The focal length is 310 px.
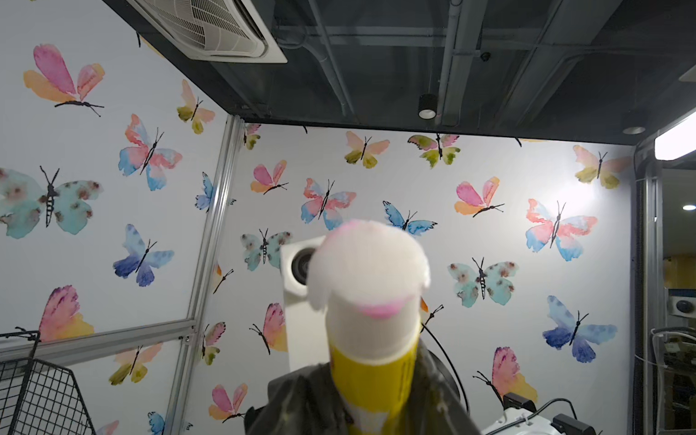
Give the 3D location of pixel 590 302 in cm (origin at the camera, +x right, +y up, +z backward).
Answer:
(53.8, -17.6, -65.7)

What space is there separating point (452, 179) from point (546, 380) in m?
0.470

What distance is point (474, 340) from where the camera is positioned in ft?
2.285

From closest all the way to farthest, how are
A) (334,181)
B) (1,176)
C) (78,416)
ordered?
(1,176) → (78,416) → (334,181)

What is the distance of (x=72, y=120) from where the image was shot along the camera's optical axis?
1.764 ft

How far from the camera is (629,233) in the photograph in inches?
26.17

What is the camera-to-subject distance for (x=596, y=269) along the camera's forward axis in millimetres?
665

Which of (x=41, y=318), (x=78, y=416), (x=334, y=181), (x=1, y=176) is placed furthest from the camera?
(x=334, y=181)

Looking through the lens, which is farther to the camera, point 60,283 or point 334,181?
point 334,181

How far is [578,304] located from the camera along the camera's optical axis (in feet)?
2.168

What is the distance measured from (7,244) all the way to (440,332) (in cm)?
79.2

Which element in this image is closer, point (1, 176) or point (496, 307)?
point (1, 176)

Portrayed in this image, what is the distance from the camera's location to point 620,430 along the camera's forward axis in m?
0.610

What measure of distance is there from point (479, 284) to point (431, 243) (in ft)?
0.466

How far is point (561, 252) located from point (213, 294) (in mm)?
883

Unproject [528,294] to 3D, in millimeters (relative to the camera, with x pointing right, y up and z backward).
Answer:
(415, -164, -685)

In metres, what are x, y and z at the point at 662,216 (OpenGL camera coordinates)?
(0.680, 0.002, -0.632)

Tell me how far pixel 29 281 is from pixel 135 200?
21.1 cm

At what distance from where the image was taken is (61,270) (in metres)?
0.550

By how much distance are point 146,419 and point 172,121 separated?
0.662m

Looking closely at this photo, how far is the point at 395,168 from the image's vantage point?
31.43 inches

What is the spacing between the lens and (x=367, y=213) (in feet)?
2.615

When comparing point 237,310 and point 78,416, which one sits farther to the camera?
point 237,310
